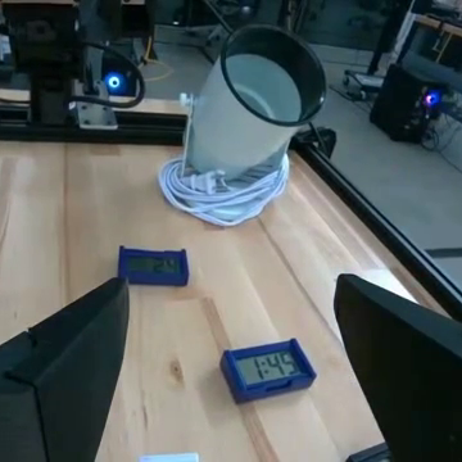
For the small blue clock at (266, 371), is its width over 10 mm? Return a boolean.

True

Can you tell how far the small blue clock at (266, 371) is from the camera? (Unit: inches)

11.9

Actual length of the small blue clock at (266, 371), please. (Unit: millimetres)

63

